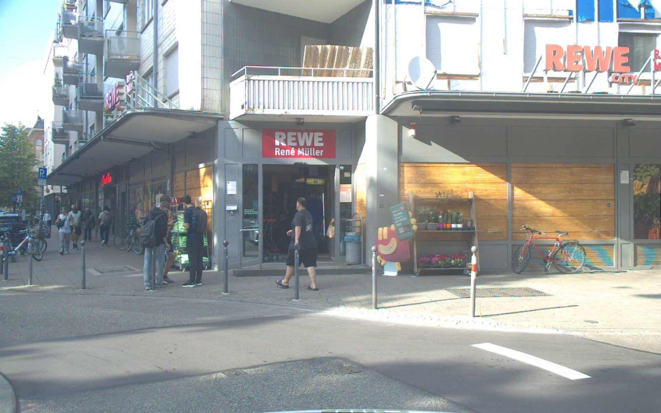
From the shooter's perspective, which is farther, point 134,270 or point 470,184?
point 134,270

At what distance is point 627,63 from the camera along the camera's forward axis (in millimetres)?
13754

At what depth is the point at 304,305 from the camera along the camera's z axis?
9161mm

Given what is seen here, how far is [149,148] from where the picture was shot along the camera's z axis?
18.6 meters

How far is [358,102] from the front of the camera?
13.0 metres

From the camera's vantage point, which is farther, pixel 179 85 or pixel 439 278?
pixel 179 85

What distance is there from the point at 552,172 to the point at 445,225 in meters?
3.03

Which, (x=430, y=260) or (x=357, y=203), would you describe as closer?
(x=430, y=260)

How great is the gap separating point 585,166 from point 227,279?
28.8 feet

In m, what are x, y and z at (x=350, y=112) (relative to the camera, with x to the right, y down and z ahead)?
(0.33, -2.01, 12.95)

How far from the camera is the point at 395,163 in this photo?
12.7m

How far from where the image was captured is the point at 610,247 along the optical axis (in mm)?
13380

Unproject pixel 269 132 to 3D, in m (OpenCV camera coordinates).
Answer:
(-1.63, -1.64, 13.52)

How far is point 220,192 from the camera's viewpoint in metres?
13.4

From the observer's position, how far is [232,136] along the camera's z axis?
1343 cm

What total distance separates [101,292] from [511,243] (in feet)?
29.6

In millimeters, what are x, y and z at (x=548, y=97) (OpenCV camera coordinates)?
(4249, -1999, 11083)

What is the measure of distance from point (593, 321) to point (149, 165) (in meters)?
16.2

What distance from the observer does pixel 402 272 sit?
41.9 feet

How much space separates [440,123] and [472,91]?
1.96m

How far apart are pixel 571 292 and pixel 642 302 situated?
1.21 m

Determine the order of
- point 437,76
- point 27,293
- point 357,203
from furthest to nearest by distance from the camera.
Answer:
point 357,203, point 437,76, point 27,293

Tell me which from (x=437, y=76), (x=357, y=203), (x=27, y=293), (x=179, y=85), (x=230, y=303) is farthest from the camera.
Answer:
(x=179, y=85)
